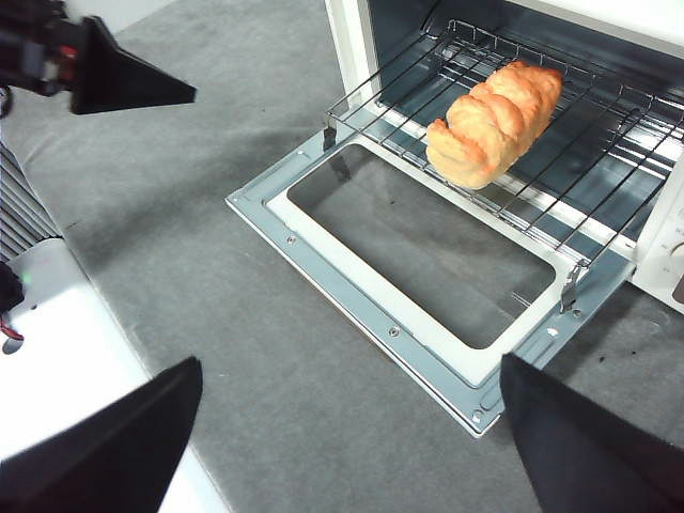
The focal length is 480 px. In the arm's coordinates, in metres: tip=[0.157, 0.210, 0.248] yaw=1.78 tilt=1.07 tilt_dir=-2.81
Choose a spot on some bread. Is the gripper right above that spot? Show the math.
Bread: at (493, 125)
Where the gripper would land: below the picture
Offset right in the picture ≈ 0.073 m
Offset up in the picture ≈ 0.214 m
Picture right, in the arm's axes = (cos(yaw), sin(yaw)) = (cos(1.78), sin(1.78)) = (-0.208, 0.978)
Picture up, in the arm's axes = (-sin(yaw), cos(yaw)) = (-0.978, -0.208)
Move = offset right × picture right + offset up × picture up = 0.073 × (-0.208, 0.978) + 0.214 × (-0.978, -0.208) = (-0.224, 0.027) m
Goal = tip + move = (0.157, 0.210) + (-0.224, 0.027) = (-0.067, 0.237) m
Length of the move = √((-0.224)² + 0.027²) = 0.226 m
Lined up (within 0.02 m)? 0.226 ≥ 0.02, so no
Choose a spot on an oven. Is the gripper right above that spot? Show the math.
Oven: at (454, 277)
Where the gripper would land: below the picture
Offset right in the picture ≈ 0.040 m
Offset up in the picture ≈ 0.184 m
Picture right, in the arm's axes = (cos(yaw), sin(yaw)) = (cos(1.78), sin(1.78)) = (-0.208, 0.978)
Picture up, in the arm's axes = (-sin(yaw), cos(yaw)) = (-0.978, -0.208)
Move = offset right × picture right + offset up × picture up = 0.040 × (-0.208, 0.978) + 0.184 × (-0.978, -0.208) = (-0.188, 0.001) m
Goal = tip + move = (0.157, 0.210) + (-0.188, 0.001) = (-0.031, 0.211) m
Length of the move = √((-0.188)² + 0.001²) = 0.188 m
Lined up (within 0.02 m)? 0.188 ≥ 0.02, so no
